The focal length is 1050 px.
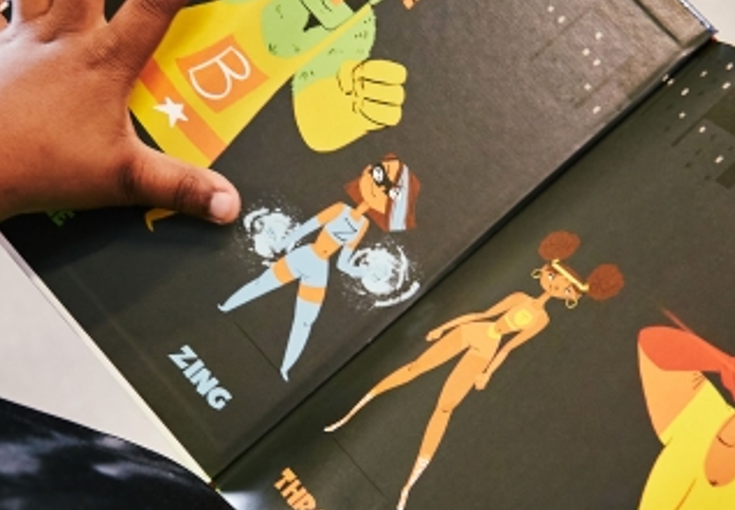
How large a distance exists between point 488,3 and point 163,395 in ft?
0.92

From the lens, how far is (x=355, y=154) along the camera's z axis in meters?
0.59

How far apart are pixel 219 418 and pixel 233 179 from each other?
13 cm

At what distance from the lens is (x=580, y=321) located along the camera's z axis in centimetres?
55

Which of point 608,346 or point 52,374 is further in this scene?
point 52,374

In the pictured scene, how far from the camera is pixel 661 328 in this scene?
21.5 inches

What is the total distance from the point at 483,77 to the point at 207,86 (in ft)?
0.51

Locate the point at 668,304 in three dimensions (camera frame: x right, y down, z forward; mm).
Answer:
(151, 26, 549)

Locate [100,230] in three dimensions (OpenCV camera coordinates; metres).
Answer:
(-0.15, -0.01, 0.59)

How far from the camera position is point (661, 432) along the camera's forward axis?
533mm

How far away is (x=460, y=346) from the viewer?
559mm

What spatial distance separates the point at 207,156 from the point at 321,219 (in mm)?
74

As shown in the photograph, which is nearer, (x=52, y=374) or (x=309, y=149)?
(x=309, y=149)

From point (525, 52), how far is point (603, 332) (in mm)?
158

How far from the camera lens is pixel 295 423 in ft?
1.84

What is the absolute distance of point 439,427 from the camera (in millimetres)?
547

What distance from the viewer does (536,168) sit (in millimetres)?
576

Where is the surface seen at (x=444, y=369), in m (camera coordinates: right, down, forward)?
(0.04, 0.06, 0.56)

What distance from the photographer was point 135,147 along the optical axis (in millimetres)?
575

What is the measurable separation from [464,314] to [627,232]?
0.31 ft

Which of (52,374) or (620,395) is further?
(52,374)
